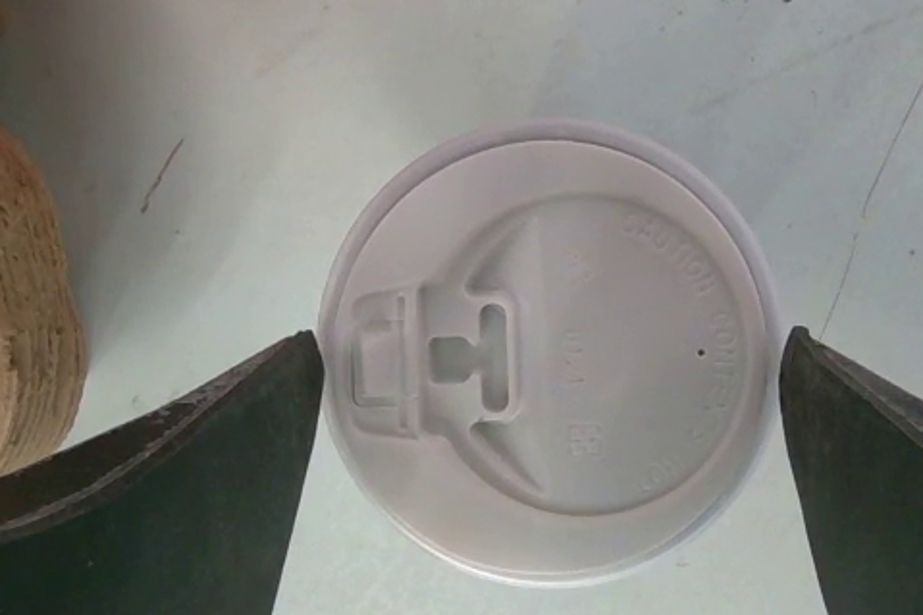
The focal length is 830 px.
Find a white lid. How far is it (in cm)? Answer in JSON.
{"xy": [552, 338], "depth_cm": 14.4}
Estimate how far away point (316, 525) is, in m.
0.25
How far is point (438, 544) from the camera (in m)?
0.14
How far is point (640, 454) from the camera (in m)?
0.14
